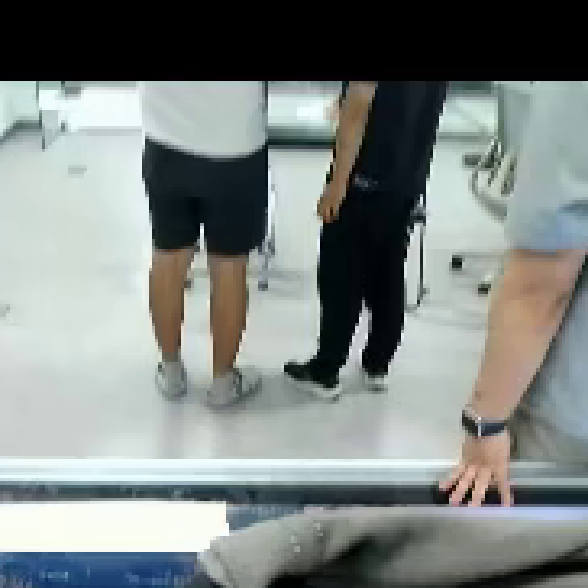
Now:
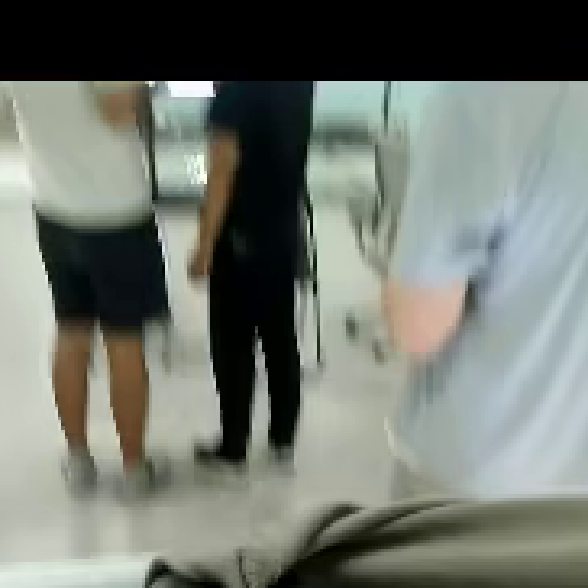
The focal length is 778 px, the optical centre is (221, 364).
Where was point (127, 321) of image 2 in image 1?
[232, 248]
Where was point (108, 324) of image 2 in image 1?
[212, 250]
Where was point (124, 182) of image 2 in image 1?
[243, 108]
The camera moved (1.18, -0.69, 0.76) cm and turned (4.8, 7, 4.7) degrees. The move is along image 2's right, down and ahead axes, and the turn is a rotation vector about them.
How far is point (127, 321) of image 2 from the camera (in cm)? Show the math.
Match in image 1: (232, 248)
Lens distortion: small
Corrected for the turn = (232, 248) rotated by (-4.8, -7, -4.7) degrees = (130, 317)
Shift in y = 317 - 321 = -4 px, too small to triangulate
Depth by eye ≈ 158.3 cm
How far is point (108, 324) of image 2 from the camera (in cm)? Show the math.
Match in image 1: (212, 250)
Lens distortion: small
Corrected for the turn = (212, 250) rotated by (-4.8, -7, -4.7) degrees = (110, 320)
Shift in y = 320 - 324 = -4 px, too small to triangulate
Depth by eye ≈ 159.8 cm
